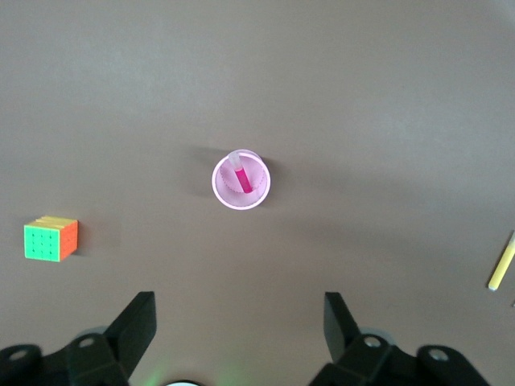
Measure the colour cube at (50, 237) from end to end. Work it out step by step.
True size: about 8.5 cm
Endpoints: (49, 261), (52, 216)
Size in pixels = sqrt((52 - 49)^2 + (261 - 216)^2) = 45 px
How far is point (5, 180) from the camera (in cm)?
56.5
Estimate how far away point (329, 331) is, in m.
0.139
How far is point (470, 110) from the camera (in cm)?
56.4
